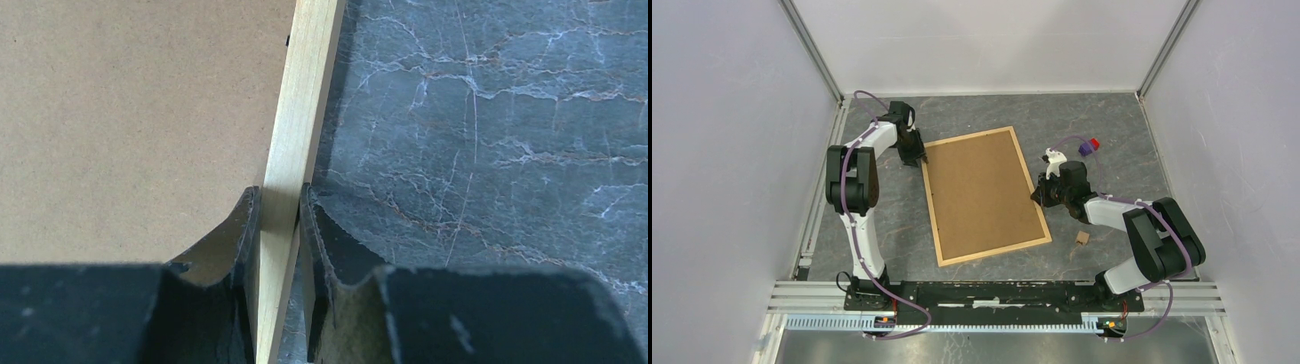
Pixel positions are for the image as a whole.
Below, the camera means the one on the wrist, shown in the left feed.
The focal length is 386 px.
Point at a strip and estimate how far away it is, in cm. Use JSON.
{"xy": [311, 53], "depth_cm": 14.1}
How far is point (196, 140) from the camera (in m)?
0.163
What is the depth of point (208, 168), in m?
0.163
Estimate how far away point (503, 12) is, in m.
0.134
